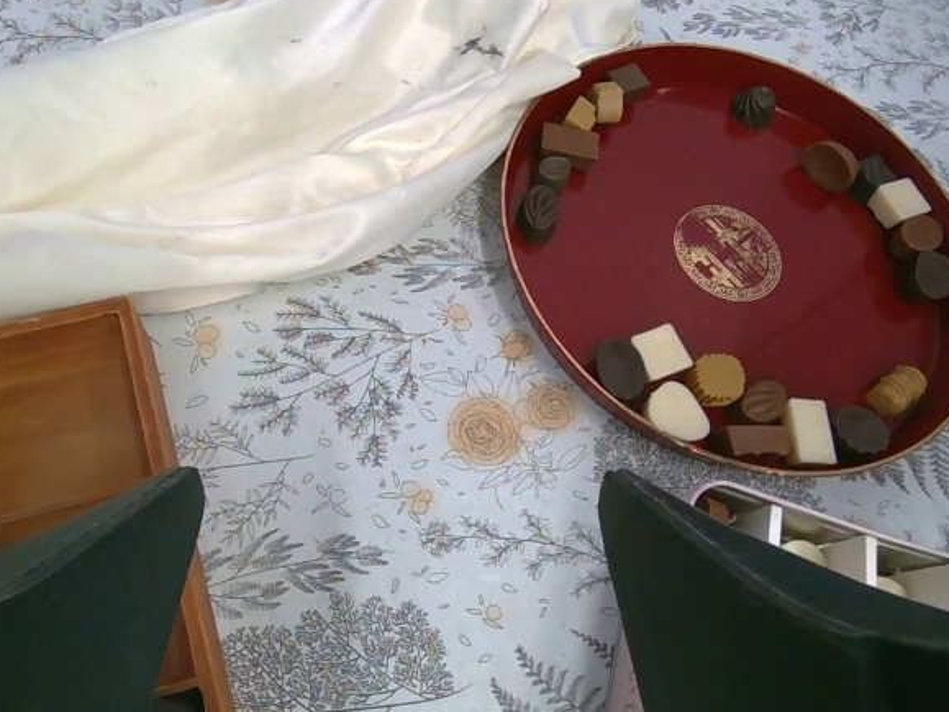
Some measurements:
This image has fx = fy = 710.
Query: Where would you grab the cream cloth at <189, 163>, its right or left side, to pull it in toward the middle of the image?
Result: right
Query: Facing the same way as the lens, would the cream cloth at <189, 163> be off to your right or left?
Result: left
